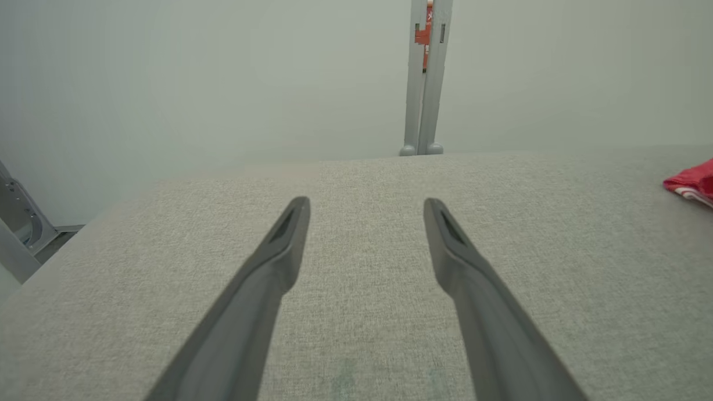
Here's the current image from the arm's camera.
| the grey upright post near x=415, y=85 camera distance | 61 cm. |
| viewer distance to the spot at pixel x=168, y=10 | 49 cm. |
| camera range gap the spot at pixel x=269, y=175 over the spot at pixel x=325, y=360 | 18 cm. |
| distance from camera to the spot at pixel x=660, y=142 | 74 cm. |
